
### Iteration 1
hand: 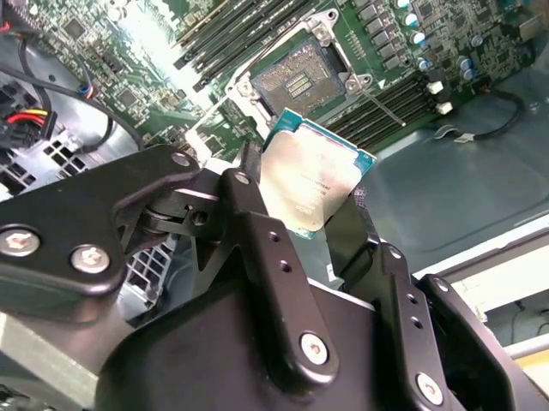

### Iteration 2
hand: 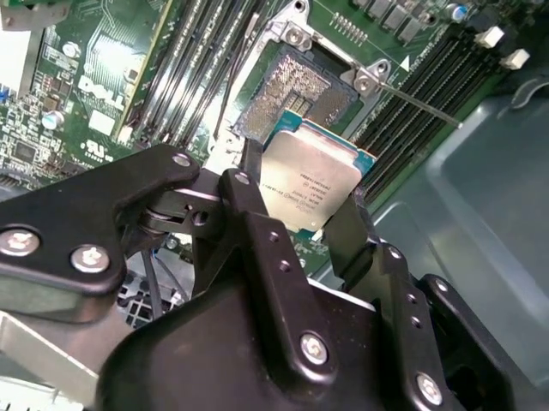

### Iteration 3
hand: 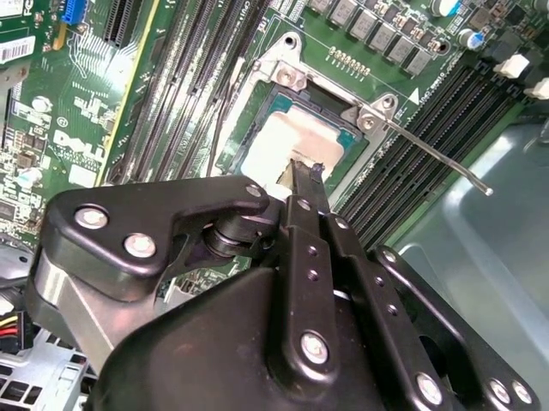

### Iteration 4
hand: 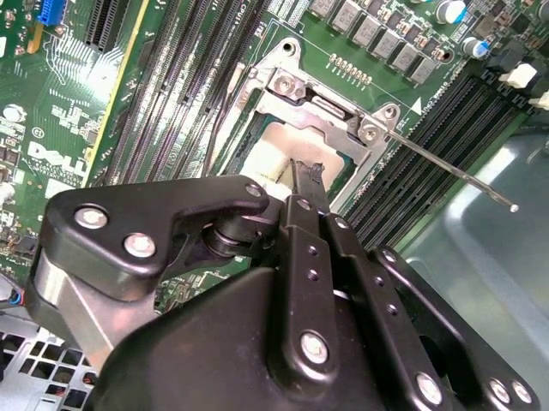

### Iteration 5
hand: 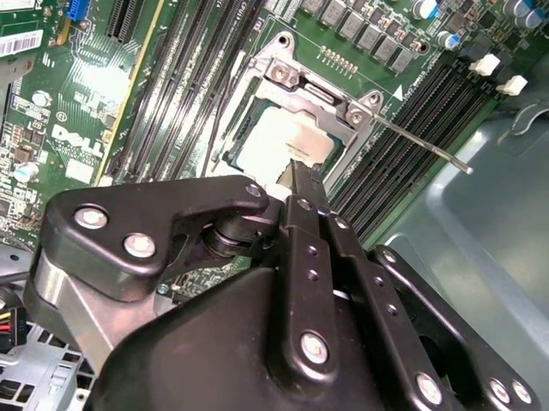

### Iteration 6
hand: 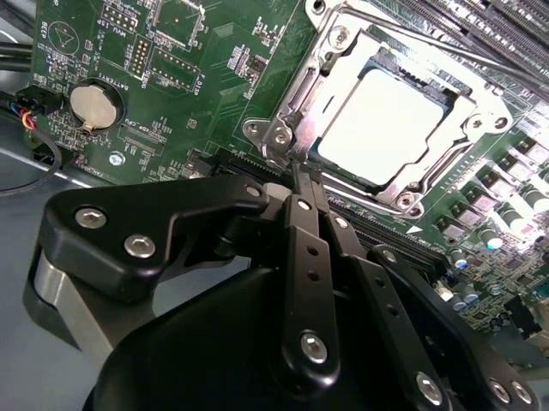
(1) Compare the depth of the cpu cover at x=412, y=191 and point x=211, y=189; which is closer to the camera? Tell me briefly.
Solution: Point x=211, y=189, I think.
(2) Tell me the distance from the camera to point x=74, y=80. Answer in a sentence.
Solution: I'd say 14.7 centimetres.
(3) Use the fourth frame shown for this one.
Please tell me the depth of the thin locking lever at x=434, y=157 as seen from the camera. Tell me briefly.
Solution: Estimated at 12.7 centimetres.
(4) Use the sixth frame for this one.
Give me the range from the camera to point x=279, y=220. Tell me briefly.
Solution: Depth: 11.2 centimetres.
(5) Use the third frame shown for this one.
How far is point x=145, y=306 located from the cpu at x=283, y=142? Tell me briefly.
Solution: Around 11.7 centimetres, point to point.
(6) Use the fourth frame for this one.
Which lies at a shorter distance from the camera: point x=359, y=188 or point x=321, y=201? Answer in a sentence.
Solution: Point x=321, y=201 is closest.
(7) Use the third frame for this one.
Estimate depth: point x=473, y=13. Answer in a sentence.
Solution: That's 14.5 centimetres.
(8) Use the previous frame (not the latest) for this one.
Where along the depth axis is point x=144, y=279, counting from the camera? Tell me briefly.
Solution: Depth: 6.6 centimetres.
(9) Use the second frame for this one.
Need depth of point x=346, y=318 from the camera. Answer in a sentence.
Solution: Point x=346, y=318 sits about 8.4 centimetres away.
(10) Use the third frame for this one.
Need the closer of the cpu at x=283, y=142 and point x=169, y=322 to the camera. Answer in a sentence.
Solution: That's point x=169, y=322.
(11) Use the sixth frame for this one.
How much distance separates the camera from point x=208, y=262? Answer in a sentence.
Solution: It's about 10.5 centimetres away.
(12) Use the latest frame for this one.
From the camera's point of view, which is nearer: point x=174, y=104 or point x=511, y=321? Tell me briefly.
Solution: Point x=174, y=104.
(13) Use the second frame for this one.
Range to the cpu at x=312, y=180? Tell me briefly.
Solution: Approximately 14.4 centimetres.
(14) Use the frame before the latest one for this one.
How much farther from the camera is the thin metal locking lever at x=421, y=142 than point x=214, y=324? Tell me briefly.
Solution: Around 12.0 centimetres deeper.
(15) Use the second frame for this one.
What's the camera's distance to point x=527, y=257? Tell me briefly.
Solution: About 14.0 centimetres.
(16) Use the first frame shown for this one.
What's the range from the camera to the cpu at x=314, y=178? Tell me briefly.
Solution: 14.4 centimetres, roughly.
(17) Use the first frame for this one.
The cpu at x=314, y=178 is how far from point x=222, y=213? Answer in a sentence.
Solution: I get 5.3 centimetres.
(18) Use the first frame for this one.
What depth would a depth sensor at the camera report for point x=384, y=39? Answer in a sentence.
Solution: That's 24.8 centimetres.
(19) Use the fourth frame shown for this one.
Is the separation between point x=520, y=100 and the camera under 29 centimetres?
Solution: yes
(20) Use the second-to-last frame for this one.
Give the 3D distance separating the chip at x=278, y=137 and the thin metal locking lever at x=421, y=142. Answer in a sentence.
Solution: They're about 7.9 centimetres apart.
